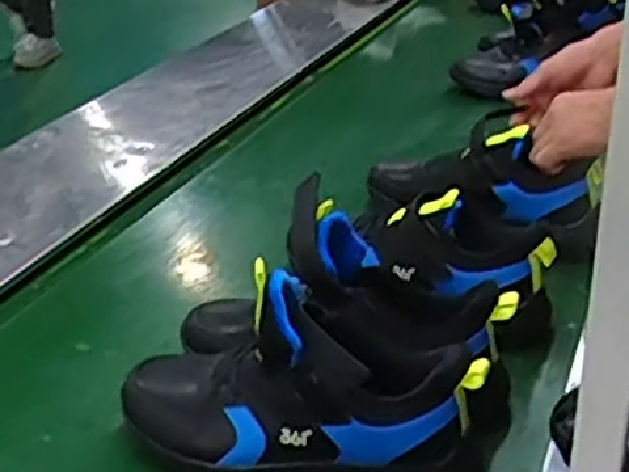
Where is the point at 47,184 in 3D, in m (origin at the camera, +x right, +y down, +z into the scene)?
(-0.330, -0.064, 1.133)

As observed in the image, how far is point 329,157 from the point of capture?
132.2 cm

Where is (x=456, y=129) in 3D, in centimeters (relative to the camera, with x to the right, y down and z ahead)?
(23.0, -17.3, 145.1)

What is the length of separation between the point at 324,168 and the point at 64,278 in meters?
0.469

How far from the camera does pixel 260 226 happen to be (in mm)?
1281

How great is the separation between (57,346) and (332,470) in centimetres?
32.7

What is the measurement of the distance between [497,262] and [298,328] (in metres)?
0.273

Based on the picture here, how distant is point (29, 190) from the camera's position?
3.642ft

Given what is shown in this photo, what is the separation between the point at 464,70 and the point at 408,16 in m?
0.816

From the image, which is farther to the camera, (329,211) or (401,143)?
(401,143)

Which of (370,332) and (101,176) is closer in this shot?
(370,332)

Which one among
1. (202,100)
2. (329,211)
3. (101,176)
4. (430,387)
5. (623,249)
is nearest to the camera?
(623,249)

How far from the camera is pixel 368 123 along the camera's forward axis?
1.411 metres

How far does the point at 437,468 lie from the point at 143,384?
9.58 inches

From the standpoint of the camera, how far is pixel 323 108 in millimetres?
1384

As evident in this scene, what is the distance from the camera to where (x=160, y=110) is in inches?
55.54

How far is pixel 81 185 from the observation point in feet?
3.741

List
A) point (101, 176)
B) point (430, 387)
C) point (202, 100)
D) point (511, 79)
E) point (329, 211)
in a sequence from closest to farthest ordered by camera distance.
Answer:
point (430, 387) < point (329, 211) < point (101, 176) < point (202, 100) < point (511, 79)

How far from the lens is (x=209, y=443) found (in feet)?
2.288

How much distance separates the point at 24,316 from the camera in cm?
89.2

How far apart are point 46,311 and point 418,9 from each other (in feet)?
5.350

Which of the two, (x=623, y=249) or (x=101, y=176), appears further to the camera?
(x=101, y=176)

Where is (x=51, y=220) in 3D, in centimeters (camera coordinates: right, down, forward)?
(-29.9, -1.7, 104.2)
